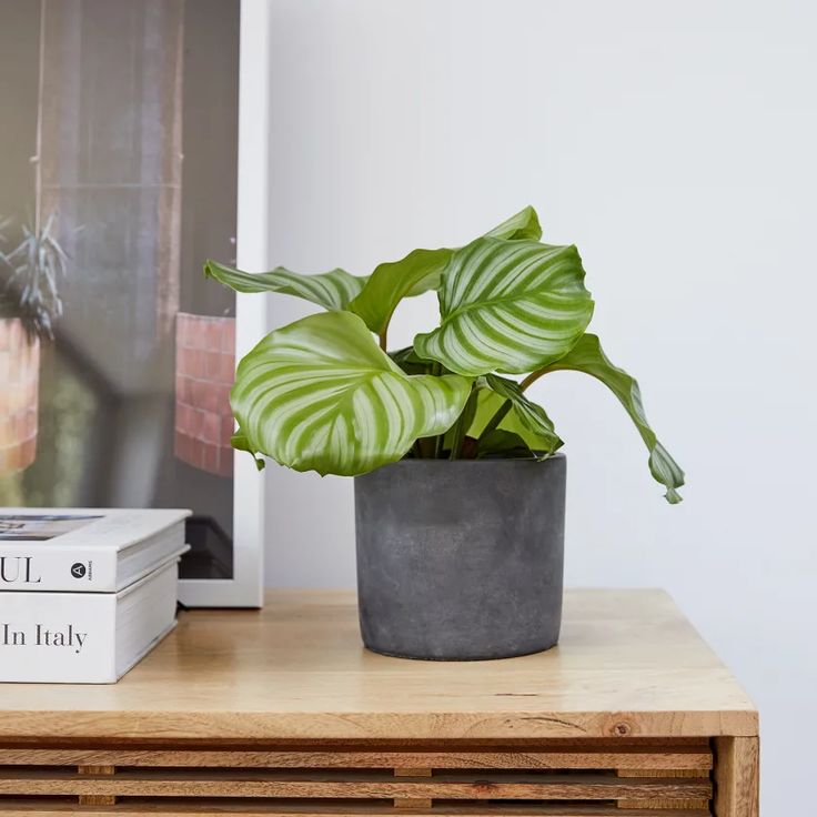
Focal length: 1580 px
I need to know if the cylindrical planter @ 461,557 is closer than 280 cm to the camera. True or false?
true
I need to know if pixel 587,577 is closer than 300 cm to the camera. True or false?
true
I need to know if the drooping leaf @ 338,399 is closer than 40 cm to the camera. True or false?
false
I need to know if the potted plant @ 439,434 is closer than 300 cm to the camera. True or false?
true
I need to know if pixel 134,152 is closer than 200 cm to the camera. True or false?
true
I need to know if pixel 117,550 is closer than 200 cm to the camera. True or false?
true
